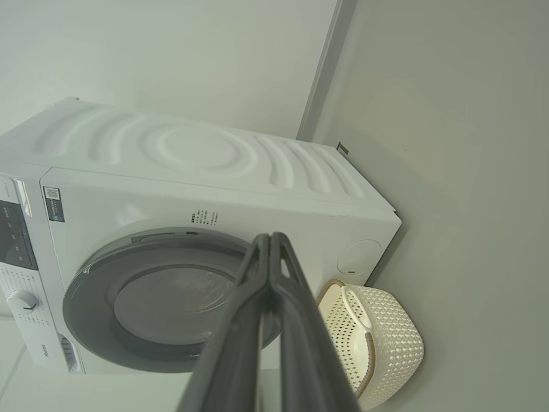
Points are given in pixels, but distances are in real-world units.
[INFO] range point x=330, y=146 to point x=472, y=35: 21.9 inches
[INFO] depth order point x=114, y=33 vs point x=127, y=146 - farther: point x=114, y=33
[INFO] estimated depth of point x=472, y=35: 20.4 inches
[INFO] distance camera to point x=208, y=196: 19.0 inches
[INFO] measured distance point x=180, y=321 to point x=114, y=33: 33.6 inches
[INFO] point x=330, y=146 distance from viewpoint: 40.9 inches
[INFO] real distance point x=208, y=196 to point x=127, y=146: 7.9 inches
